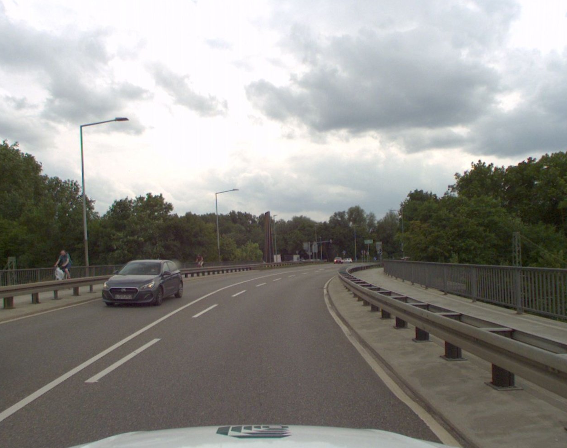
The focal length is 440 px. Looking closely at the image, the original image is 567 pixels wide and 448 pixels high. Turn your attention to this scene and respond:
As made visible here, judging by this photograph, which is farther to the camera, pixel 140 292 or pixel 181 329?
pixel 140 292

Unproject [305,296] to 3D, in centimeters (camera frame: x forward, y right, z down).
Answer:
(1699, 75, 278)

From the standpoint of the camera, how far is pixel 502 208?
202ft

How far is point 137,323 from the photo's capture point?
9.64 metres

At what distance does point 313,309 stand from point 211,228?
39.4 metres

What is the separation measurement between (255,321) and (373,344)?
11.7 feet

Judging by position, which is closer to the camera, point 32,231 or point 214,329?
point 214,329

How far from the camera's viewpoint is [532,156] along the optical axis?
78.8 meters

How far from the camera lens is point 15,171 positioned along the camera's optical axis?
70.7 metres

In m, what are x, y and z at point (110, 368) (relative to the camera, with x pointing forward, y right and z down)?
(5.65, -2.36, 1.93)

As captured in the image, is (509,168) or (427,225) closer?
(427,225)

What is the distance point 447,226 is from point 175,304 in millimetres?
51484

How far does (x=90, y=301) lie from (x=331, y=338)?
30.9 ft

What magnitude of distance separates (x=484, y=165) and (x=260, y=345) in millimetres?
75659

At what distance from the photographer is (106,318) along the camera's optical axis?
10.4 m

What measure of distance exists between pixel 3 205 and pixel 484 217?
220ft

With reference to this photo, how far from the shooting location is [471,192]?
251 feet

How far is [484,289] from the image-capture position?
37.7 ft

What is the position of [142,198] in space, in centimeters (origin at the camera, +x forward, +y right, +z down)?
(4900, -1618, -278)

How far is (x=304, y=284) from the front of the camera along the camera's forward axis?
23.8 meters

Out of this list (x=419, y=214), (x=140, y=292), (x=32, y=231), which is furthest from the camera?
(x=419, y=214)

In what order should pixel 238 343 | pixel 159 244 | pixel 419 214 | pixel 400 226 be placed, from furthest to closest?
pixel 400 226 > pixel 419 214 > pixel 159 244 > pixel 238 343

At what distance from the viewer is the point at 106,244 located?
4618 centimetres
